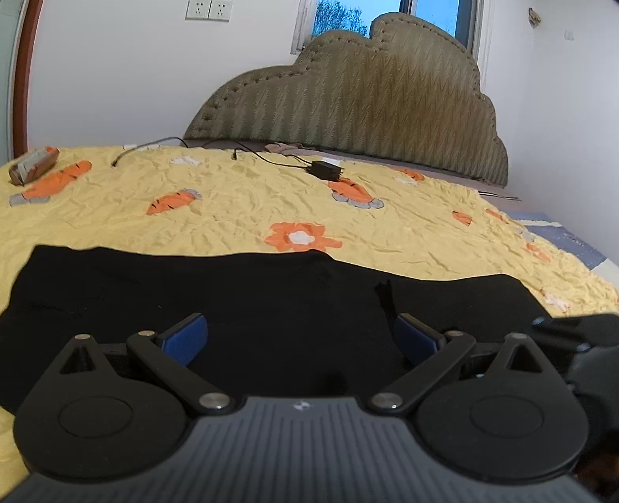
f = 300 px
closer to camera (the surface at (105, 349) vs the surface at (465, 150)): the surface at (105, 349)
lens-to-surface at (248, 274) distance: 10.3 inches
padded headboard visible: yes
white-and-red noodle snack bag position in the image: white-and-red noodle snack bag not found
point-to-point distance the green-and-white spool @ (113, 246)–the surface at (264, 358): not in this picture
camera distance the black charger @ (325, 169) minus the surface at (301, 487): 25.0 inches
